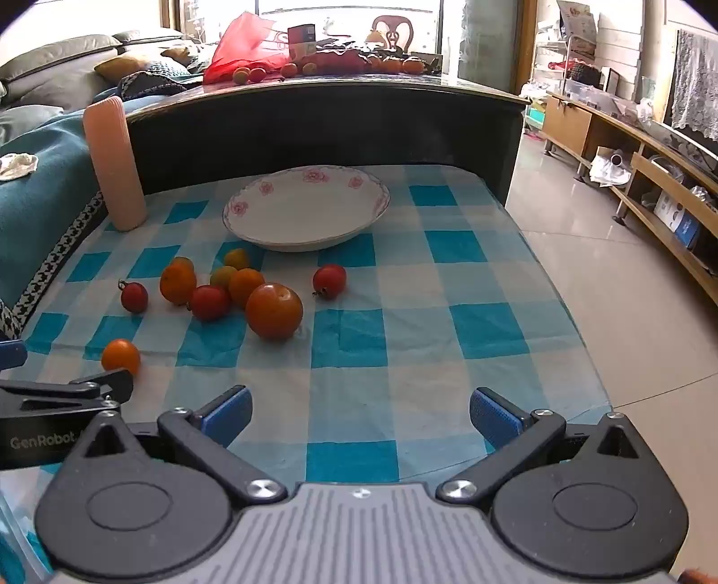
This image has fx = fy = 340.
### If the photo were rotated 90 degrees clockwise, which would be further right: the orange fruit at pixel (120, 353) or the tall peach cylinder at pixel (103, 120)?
the tall peach cylinder

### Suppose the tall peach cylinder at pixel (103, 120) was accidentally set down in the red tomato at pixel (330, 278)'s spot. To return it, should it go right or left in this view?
left

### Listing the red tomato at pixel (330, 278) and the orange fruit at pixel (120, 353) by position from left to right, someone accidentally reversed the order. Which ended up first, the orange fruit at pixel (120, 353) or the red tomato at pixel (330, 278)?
the red tomato

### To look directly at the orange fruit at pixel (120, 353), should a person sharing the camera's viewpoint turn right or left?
left

